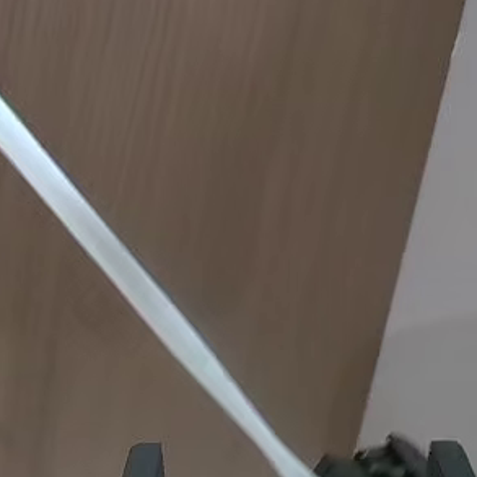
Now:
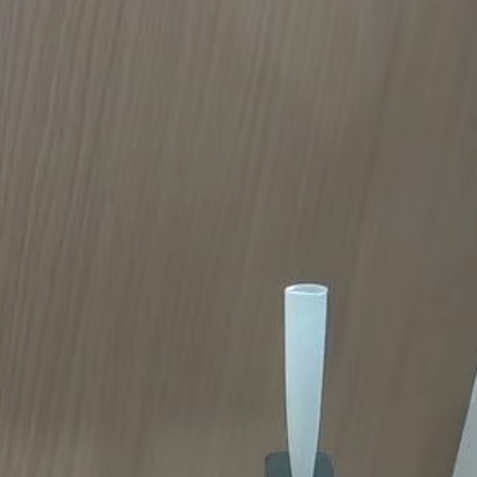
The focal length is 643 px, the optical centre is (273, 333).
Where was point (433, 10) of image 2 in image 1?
out of view
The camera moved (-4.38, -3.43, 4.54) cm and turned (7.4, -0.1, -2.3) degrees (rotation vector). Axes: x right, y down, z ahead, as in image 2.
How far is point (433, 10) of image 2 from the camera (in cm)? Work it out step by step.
Match in image 1: out of view, so can't triangulate
Depth by eye ≈ 45.8 cm
